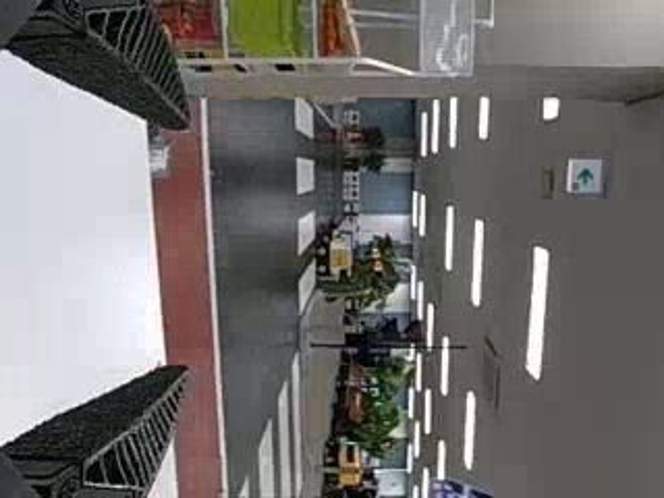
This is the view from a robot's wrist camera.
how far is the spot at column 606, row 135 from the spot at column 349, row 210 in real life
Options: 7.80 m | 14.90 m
7.80 m
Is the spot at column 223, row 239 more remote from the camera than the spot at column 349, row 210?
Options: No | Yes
No
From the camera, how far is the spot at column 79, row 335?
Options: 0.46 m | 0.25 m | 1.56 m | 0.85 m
0.46 m
